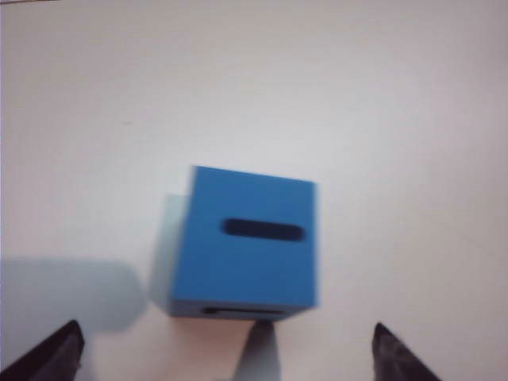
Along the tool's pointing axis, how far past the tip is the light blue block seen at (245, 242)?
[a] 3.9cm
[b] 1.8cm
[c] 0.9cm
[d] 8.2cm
[a]
